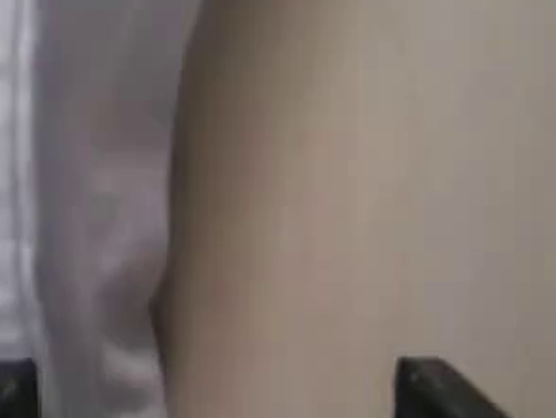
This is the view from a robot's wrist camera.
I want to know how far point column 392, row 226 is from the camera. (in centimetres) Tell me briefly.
Point column 392, row 226 appears at a camera distance of 15.1 cm.
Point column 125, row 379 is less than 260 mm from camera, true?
yep
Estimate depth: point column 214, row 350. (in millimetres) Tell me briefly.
The camera is separated from point column 214, row 350 by 157 mm.
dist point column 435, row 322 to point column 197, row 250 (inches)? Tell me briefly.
The real-world distance between point column 435, row 322 and point column 197, row 250 is approximately 1.6 in.
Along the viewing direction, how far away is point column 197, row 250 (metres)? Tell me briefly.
The range from the camera to point column 197, row 250 is 0.157 m.
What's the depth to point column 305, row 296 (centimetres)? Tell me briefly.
The camera is separated from point column 305, row 296 by 15.4 cm.
